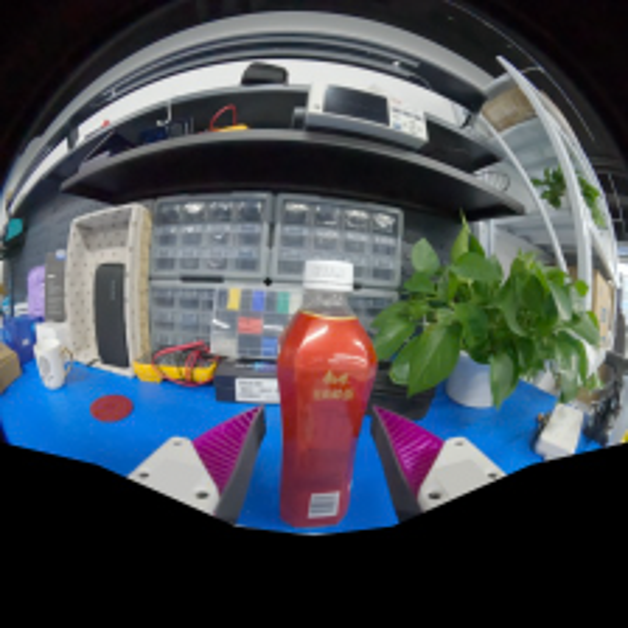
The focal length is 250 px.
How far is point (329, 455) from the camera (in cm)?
13.9
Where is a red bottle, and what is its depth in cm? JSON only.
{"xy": [326, 416], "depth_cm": 13.2}
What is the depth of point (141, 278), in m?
0.412
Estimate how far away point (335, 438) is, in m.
0.136
